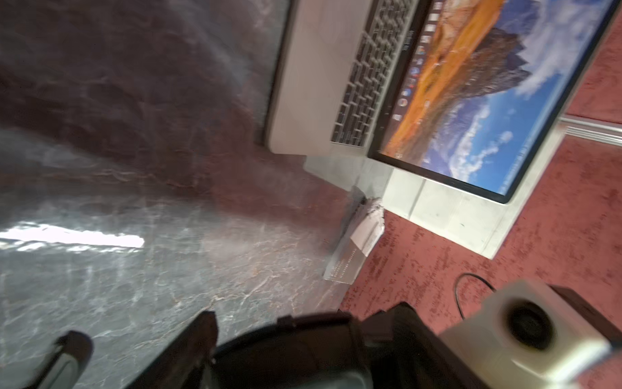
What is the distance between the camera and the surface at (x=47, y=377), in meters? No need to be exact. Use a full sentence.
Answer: Along the camera's viewing axis, the surface at (x=47, y=377) is 0.11 m out.
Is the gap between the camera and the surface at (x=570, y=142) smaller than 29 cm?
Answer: No
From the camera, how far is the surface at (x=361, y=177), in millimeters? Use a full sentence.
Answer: From the viewpoint of this photo, the surface at (x=361, y=177) is 402 mm away.
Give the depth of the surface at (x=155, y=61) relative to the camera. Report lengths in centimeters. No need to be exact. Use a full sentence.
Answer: From the viewpoint of this photo, the surface at (x=155, y=61) is 10 cm away.
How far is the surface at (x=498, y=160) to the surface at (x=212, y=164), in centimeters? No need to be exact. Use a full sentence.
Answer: The surface at (x=498, y=160) and the surface at (x=212, y=164) are 36 cm apart.
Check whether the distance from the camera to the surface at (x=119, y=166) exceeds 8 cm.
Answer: Yes
